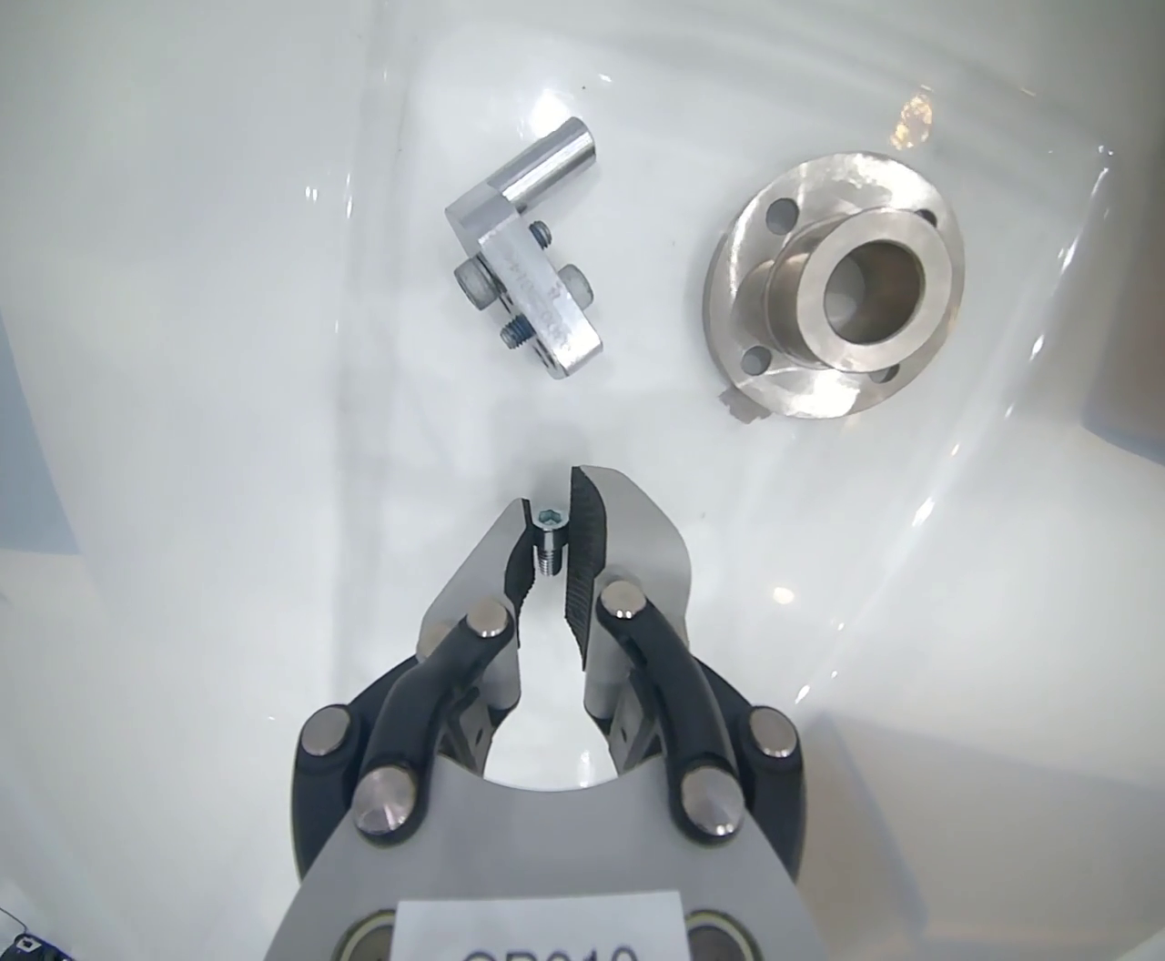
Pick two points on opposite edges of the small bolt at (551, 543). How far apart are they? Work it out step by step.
Actual span ≈ 1.8 cm
Opposite edges: (551, 509), (551, 575)
Apparent span = 575 - 509 = 66 px
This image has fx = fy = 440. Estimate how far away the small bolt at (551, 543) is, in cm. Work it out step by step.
Depth = focal length * actual span / apparent span = 440 * 1.8 / 66 = 12.0 cm
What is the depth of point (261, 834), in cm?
23.4
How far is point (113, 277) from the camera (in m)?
0.12
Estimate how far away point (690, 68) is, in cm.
11.0
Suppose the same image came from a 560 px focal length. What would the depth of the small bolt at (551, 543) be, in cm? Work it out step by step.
Depth = focal length * actual span / apparent span = 560 * 1.8 / 66 = 15.3 cm
